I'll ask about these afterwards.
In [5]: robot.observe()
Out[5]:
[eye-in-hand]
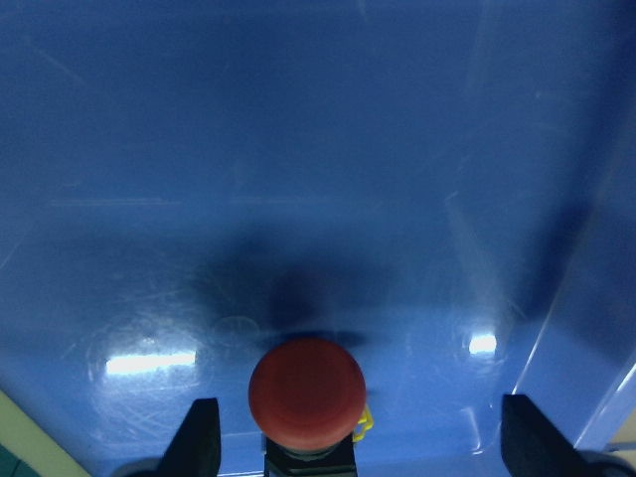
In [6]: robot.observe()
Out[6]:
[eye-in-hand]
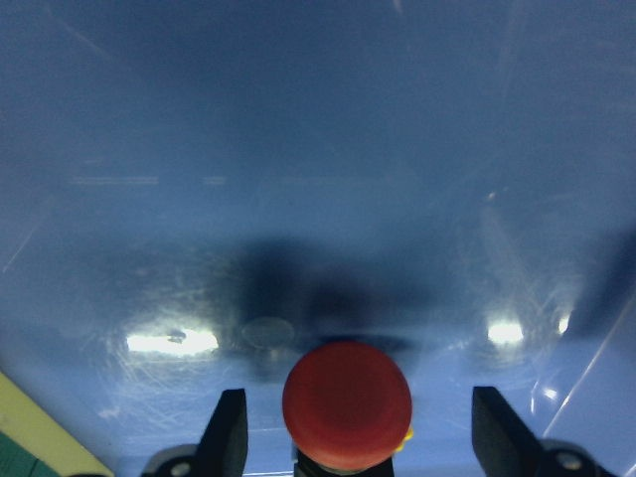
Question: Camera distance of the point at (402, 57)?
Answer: Measured from the camera, the point at (402, 57) is 9.3 cm away.

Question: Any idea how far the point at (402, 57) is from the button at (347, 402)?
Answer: The point at (402, 57) and the button at (347, 402) are 9.4 cm apart.

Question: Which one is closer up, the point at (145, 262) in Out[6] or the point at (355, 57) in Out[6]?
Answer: Comparing the point at (145, 262) in Out[6] and the point at (355, 57) in Out[6], the smaller distance from the camera belongs to the point at (355, 57) in Out[6].

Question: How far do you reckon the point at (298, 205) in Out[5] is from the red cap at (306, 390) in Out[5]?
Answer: From the point at (298, 205) in Out[5] to the red cap at (306, 390) in Out[5] it is 6.1 cm.

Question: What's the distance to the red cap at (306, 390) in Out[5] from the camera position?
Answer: The red cap at (306, 390) in Out[5] is at a depth of 14.9 cm.

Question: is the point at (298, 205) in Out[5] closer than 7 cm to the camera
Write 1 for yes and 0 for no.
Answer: 0

